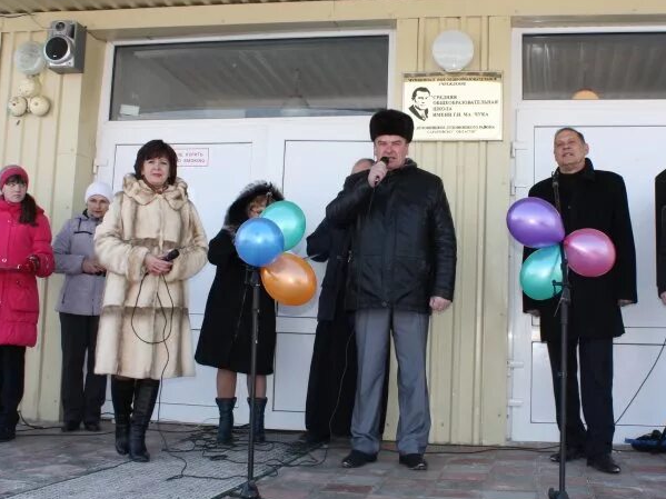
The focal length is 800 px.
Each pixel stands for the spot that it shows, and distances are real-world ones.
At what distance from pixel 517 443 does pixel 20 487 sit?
3.18 meters

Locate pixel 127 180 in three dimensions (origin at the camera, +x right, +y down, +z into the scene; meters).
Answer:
(-1.15, -0.39, 4.51)

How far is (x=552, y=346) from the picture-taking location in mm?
4737

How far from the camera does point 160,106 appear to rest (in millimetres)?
6337

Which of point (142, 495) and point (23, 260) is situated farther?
point (23, 260)

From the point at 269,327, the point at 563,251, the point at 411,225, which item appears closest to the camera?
the point at 563,251

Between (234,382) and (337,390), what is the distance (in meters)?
0.66

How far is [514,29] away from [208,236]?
8.83 ft

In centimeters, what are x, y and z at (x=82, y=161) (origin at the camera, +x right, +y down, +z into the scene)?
(-191, -67, 615)

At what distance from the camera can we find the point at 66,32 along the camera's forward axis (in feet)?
19.7

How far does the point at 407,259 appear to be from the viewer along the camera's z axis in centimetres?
431

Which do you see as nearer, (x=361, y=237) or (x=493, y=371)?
(x=361, y=237)

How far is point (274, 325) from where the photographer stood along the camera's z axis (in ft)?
17.3

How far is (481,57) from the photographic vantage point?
5.60 m

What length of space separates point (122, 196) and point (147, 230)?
0.24m

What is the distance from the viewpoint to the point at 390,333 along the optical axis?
4.54 meters

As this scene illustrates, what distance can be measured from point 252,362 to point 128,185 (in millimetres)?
1423

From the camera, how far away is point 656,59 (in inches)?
224

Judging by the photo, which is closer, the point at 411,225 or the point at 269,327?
the point at 411,225

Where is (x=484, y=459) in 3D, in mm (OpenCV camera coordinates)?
(909, 1263, 4813)

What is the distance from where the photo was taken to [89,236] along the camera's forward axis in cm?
563

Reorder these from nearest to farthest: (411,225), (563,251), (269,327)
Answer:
1. (563,251)
2. (411,225)
3. (269,327)

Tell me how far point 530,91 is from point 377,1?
50.0 inches
